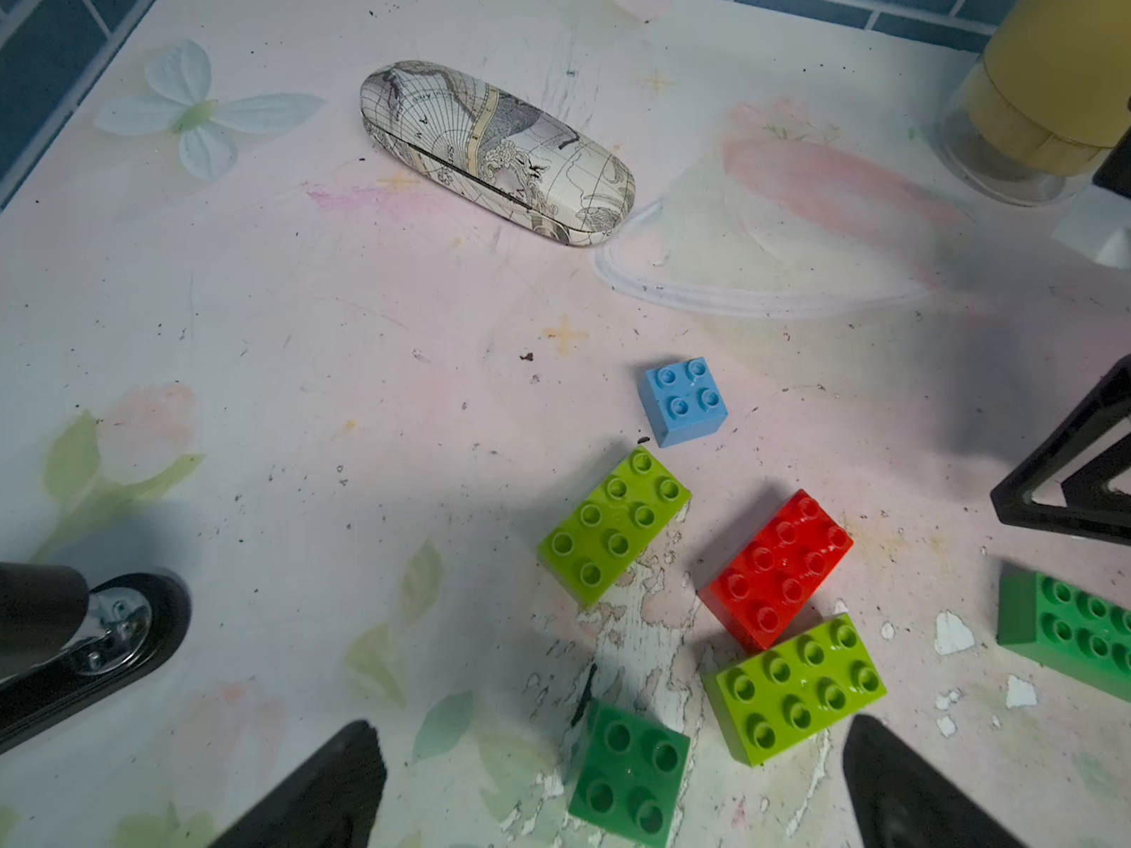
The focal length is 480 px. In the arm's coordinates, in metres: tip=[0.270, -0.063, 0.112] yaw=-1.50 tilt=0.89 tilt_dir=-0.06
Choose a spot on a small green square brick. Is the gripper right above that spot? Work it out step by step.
Small green square brick: at (628, 772)
Spot straight below the gripper: (571, 700)
Error right in the picture ≈ 0.016 m
Error up in the picture ≈ -0.017 m
Picture right, in the arm's axes = (cos(yaw), sin(yaw)) = (cos(-1.50), sin(-1.50)) = (0.071, -0.997)
Picture up, in the arm's axes = (-sin(yaw), cos(yaw)) = (0.997, 0.071)
Move = error right × picture right + error up × picture up = 0.016 × (0.071, -0.997) + (-0.017) × (0.997, 0.071) = (-0.016, -0.017) m
Goal = tip + move = (0.270, -0.063) + (-0.016, -0.017) = (0.254, -0.080) m
Length of the move = √((-0.016)² + (-0.017)²) = 0.023 m
Lined up (within 0.02 m)? 0.023 ≥ 0.02, so no
